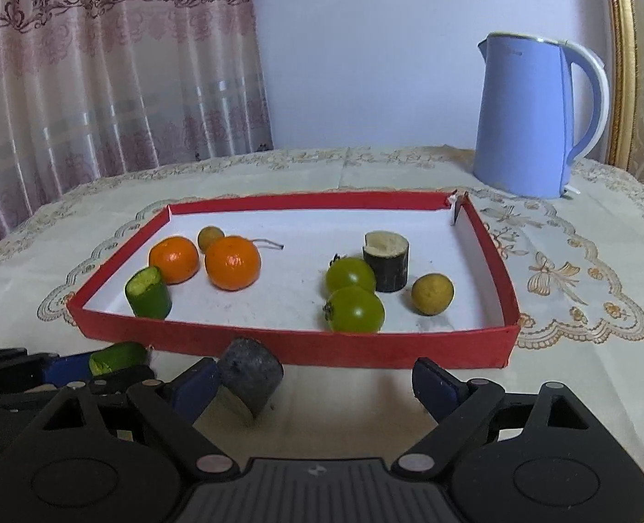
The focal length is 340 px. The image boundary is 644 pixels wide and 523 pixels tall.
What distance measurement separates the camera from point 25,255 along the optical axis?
393mm

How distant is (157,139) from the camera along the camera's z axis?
0.969 meters

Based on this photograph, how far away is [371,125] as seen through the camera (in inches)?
45.47

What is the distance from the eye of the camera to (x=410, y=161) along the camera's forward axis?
21.55 inches

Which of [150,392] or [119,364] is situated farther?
[119,364]

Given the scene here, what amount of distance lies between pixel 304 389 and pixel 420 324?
9.1 cm

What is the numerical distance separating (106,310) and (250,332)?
0.548ft

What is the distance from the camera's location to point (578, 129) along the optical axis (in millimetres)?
756

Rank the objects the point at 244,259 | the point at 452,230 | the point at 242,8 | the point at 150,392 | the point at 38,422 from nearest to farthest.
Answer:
the point at 38,422 → the point at 150,392 → the point at 244,259 → the point at 452,230 → the point at 242,8

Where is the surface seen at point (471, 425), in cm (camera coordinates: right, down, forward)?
(3.4, 3.6, 6.5)

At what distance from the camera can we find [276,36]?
3.692 ft

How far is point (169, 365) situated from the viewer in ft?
0.670

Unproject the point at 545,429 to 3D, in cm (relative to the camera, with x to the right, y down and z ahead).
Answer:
(4.9, 3.6, 5.7)

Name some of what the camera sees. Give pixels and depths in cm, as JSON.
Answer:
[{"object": "dark sugarcane chunk", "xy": [250, 381], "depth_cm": 16.0}]

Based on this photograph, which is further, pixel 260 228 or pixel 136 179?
pixel 136 179

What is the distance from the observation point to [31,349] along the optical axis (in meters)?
0.219

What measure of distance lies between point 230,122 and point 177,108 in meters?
0.283

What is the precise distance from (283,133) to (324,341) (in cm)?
131.0
